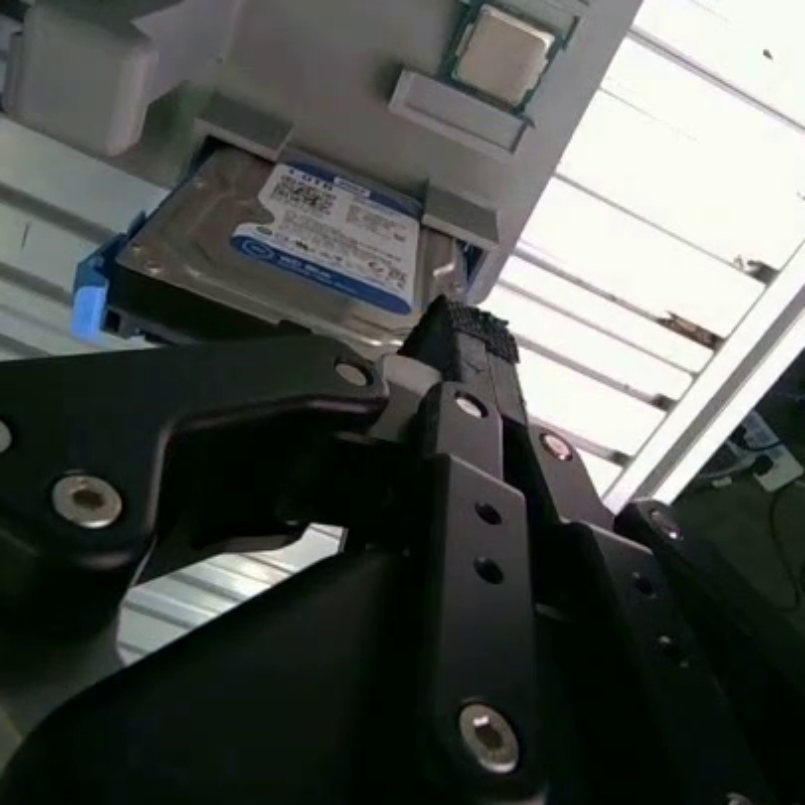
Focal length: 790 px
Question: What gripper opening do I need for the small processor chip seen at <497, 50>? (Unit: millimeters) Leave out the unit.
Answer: 32

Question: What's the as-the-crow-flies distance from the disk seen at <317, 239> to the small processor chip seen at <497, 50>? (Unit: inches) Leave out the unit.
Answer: 4.3

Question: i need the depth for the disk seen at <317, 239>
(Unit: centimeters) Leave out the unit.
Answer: 26.2

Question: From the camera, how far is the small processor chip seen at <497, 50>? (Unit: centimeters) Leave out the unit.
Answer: 30.0

